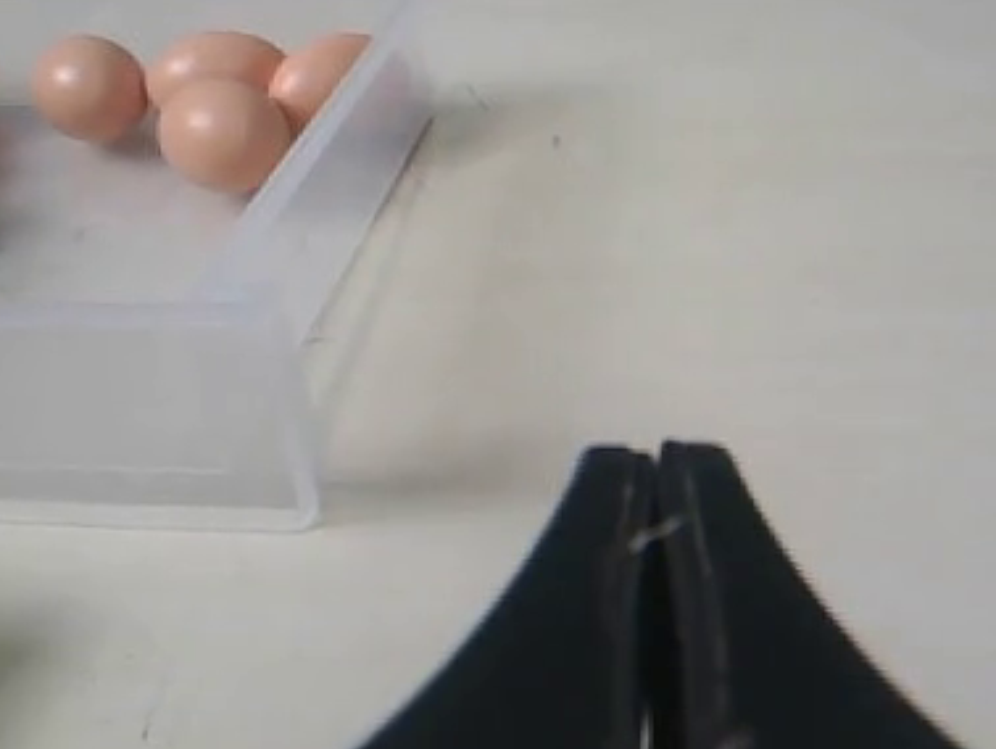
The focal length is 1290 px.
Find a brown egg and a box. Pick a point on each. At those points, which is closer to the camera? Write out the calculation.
Brown egg: pixel (222, 125), depth ≈ 47.5 cm
Box: pixel (75, 352), depth ≈ 34.2 cm
Compare the depths: 34.2 < 47.5
Closer: box
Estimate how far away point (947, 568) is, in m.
0.331
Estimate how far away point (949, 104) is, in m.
0.528
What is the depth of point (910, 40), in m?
0.577
